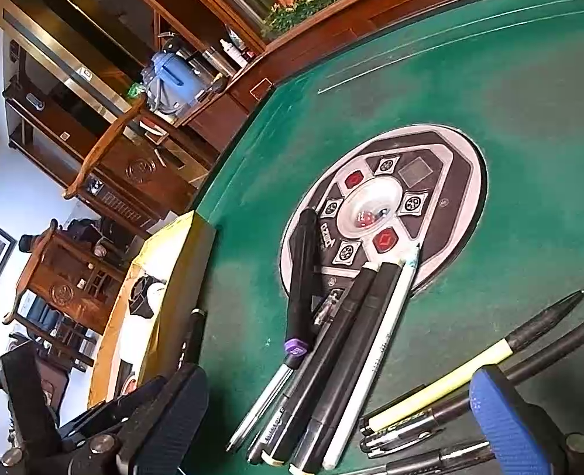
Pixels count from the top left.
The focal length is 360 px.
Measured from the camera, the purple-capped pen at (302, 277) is 271 millimetres away.
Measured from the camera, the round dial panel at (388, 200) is 278 millimetres away.
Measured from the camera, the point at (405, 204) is 262 millimetres away.
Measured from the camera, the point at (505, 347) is 144 millimetres away.
